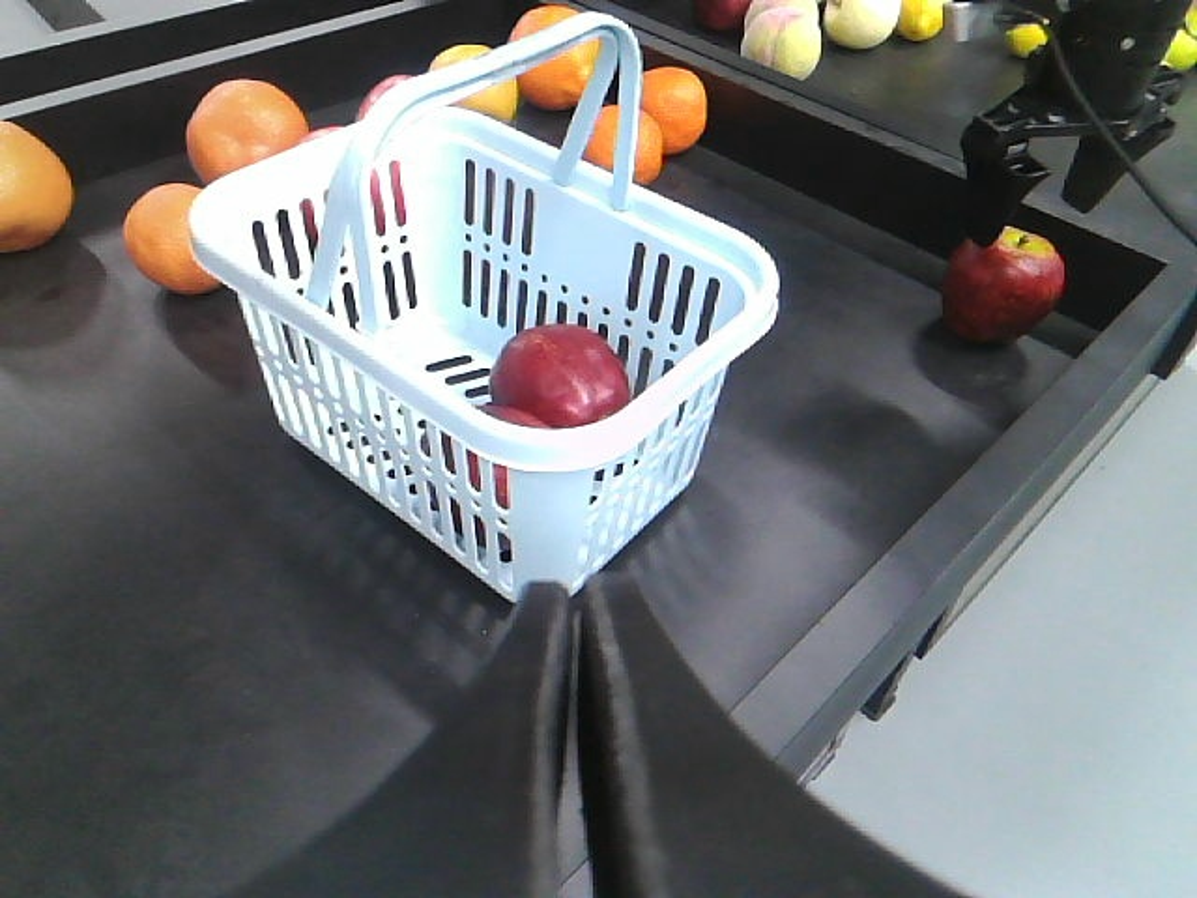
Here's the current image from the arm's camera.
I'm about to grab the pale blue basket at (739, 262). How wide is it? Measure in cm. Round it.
26 cm
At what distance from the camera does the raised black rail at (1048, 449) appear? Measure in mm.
474 mm
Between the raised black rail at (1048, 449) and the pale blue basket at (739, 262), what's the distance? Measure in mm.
185 mm
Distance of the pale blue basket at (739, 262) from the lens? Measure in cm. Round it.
47 cm
